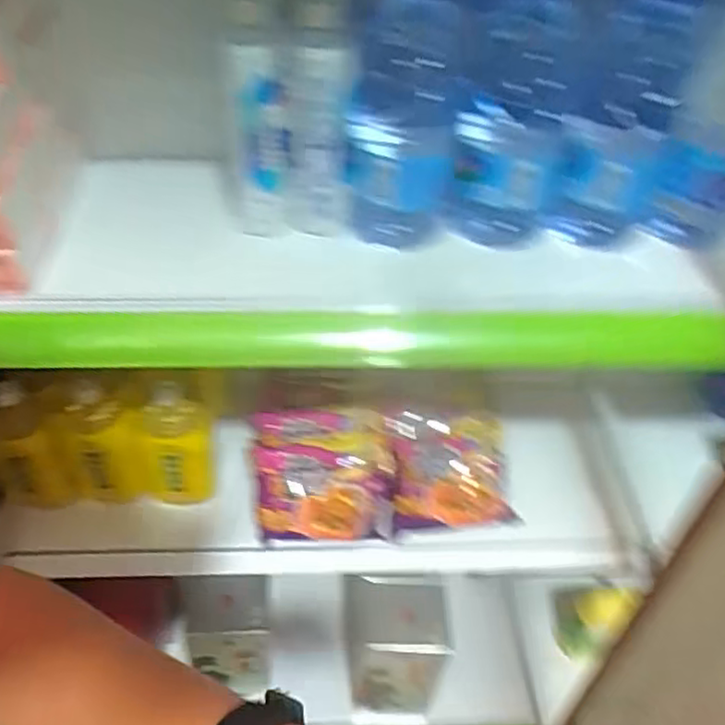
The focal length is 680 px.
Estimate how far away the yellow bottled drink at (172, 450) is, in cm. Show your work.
Endpoints: (173, 379), (180, 506)
Actual size ~ 16.9 cm
Apparent size = sqrt((180 - 173)**2 + (506 - 379)**2) = 127 px
Distance = focal length * actual size / apparent size = 680 * 16.9 / 127 = 90.5 cm
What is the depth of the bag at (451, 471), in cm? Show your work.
Endpoints: (392, 515), (517, 515)
Actual size ~ 17.4 cm
Apparent size = 517 - 392 = 125 px
Distance = focal length * actual size / apparent size = 680 * 17.4 / 125 = 94.7 cm
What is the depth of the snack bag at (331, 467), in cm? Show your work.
Endpoints: (253, 475), (394, 475)
Actual size ~ 19.4 cm
Apparent size = 394 - 253 = 141 px
Distance = focal length * actual size / apparent size = 680 * 19.4 / 141 = 93.6 cm
